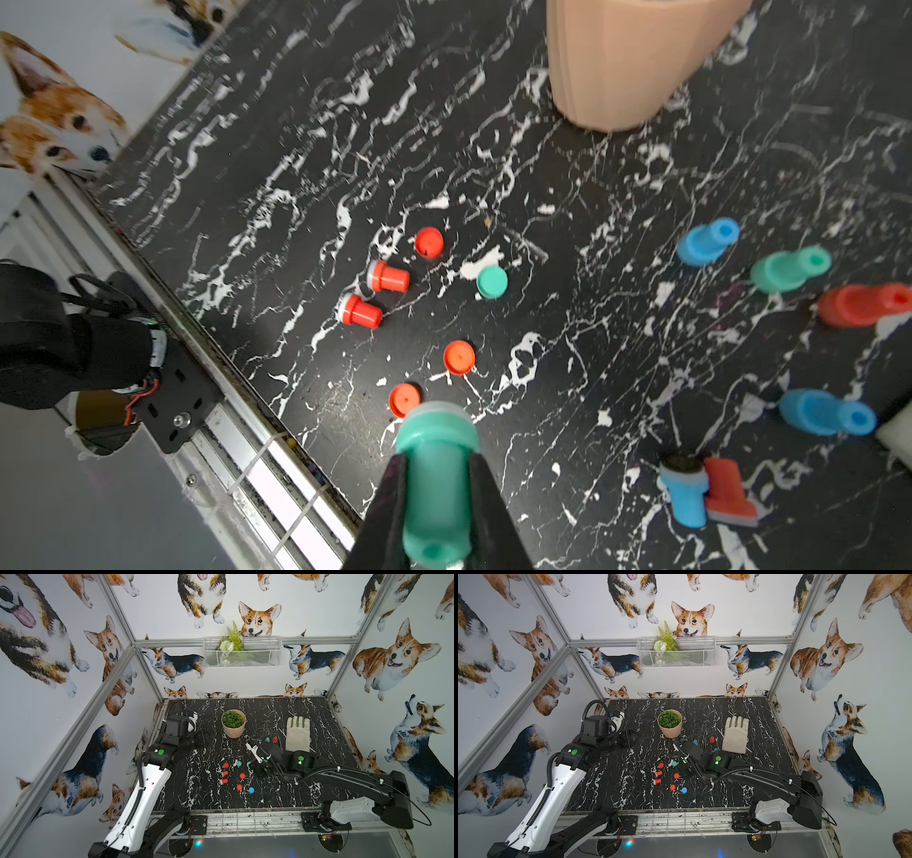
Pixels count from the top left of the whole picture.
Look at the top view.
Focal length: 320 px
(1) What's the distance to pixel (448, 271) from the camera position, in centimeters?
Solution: Roughly 29.0 cm.
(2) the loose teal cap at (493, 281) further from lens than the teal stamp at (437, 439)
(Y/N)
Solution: Y
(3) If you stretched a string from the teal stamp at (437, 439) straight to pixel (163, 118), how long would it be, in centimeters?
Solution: Straight line: 52.7 cm.
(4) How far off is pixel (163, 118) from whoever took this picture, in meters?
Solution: Roughly 0.400 m from the viewpoint.
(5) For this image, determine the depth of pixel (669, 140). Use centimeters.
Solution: The camera is 27.9 cm from pixel (669, 140).
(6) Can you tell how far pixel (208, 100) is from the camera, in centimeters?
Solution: I'd say 39.1 cm.
